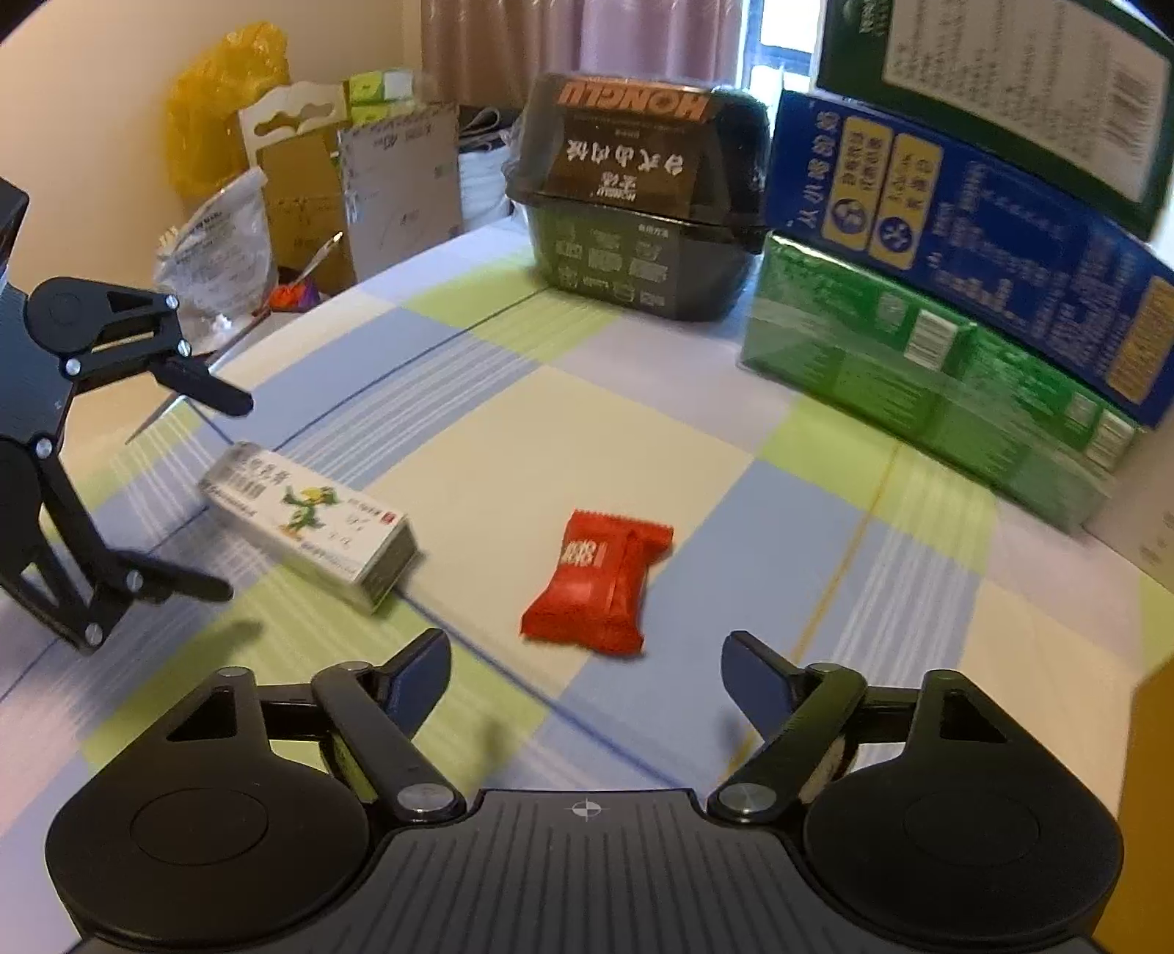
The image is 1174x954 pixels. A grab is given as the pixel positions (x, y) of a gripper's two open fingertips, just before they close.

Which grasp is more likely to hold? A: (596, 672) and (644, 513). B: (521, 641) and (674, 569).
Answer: A

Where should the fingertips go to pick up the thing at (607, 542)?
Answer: [[533, 562], [666, 599]]

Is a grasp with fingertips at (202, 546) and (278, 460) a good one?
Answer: No

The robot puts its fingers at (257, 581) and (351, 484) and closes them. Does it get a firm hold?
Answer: Yes

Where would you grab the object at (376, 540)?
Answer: [[251, 572], [337, 479]]

